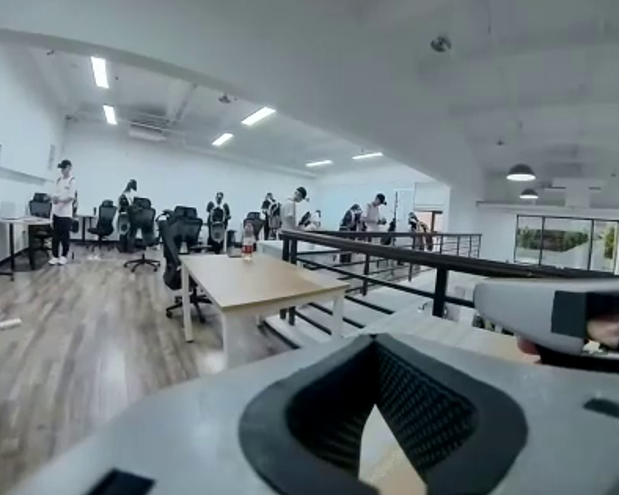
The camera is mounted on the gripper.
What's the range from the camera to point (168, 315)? 249.4 centimeters
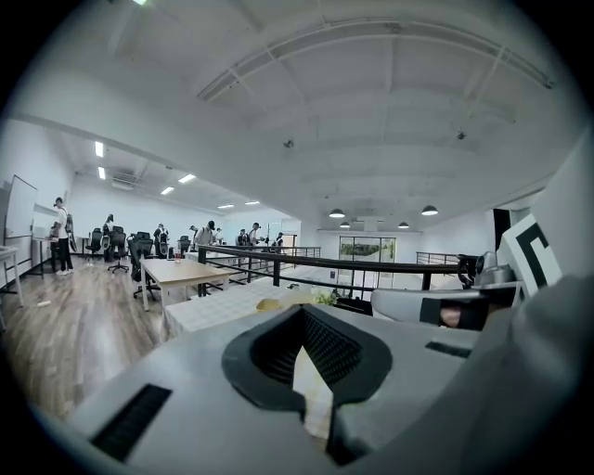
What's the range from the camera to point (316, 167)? 429.0 centimeters
